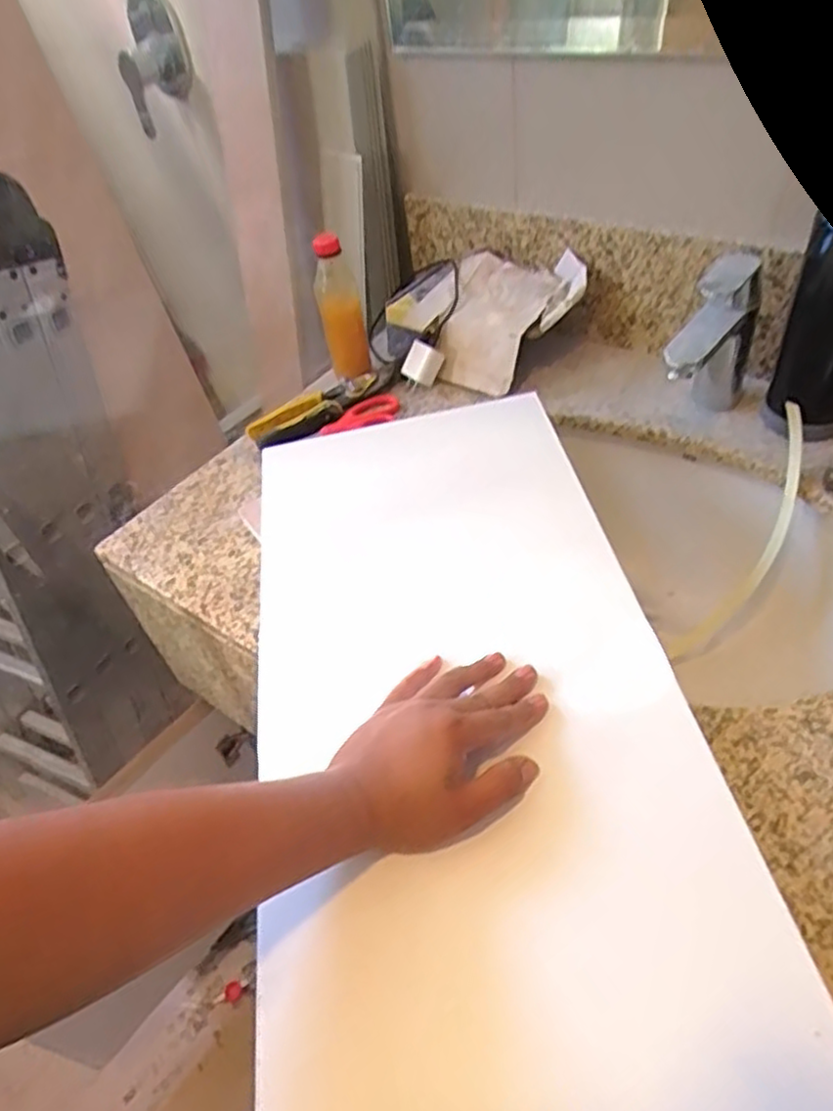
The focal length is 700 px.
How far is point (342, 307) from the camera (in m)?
0.811
